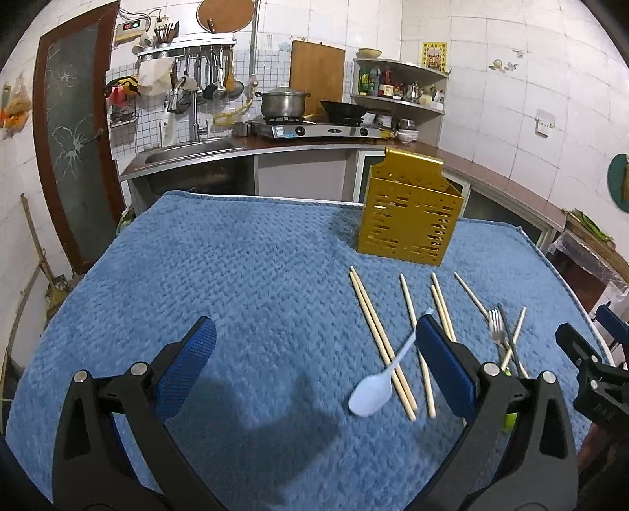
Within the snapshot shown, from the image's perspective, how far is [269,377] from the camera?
21.4 cm

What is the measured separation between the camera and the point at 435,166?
0.364m

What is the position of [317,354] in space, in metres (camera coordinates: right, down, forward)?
(0.003, 0.110, 0.241)

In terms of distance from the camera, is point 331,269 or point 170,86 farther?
point 170,86

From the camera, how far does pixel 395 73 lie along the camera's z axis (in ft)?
4.746

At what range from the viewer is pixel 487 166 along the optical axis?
1.342m

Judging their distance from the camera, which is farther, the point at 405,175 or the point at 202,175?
the point at 202,175

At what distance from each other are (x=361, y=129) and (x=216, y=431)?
148.0cm

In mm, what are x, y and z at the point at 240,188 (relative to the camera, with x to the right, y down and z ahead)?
(-379, -320, 1182)

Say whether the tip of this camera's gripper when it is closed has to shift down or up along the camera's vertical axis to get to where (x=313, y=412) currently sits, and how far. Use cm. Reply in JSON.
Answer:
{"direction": "down", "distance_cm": 11.4}

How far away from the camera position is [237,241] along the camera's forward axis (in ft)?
1.307

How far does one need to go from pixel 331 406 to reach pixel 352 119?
59.22 inches

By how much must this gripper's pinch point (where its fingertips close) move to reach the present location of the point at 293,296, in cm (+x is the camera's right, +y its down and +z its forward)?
(-2.6, 2.4, 17.9)

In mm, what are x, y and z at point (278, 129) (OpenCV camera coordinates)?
(-171, -577, 1053)

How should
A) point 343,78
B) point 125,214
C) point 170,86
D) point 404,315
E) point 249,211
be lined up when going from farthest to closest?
point 343,78
point 125,214
point 170,86
point 249,211
point 404,315

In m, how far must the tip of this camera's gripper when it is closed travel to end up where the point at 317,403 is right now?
0.126

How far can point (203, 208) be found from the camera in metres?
0.490

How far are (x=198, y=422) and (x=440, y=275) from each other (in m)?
0.391

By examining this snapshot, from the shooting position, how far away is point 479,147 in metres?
1.349

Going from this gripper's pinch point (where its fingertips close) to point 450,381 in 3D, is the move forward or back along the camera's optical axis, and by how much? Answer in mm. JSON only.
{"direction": "back", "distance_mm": 63}

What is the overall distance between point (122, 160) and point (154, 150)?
0.284 meters

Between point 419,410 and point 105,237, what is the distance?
172.6 cm

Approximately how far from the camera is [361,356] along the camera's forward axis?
241 millimetres

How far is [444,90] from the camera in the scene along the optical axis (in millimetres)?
1391

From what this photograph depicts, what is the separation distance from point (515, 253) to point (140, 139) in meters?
1.821

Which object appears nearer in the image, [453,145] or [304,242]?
[304,242]

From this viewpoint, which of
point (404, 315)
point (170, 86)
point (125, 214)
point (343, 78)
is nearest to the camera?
point (404, 315)
